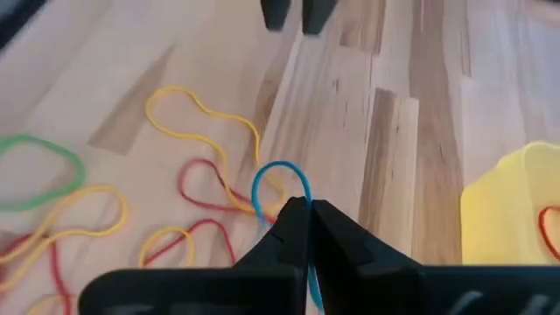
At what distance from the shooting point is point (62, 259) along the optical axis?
17.8cm

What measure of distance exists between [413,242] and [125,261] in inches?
7.98

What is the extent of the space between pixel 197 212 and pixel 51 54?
189mm

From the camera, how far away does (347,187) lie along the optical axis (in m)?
0.22

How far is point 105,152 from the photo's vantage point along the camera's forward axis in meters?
0.21

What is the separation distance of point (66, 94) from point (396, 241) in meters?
0.28

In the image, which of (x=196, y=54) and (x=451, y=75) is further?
(x=451, y=75)

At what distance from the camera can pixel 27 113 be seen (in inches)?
8.42

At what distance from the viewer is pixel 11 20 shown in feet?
0.81

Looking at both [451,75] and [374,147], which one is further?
[451,75]

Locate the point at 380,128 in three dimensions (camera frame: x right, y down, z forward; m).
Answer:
(0.084, -0.027, 0.250)

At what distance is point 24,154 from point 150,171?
0.290 ft

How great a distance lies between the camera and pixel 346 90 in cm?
26.3

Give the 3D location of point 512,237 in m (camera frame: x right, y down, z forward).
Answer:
(0.139, 0.049, 0.171)

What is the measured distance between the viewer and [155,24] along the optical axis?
0.871 feet

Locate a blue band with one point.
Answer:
(278, 188)

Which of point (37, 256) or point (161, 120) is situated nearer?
point (37, 256)

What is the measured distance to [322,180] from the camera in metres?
0.22
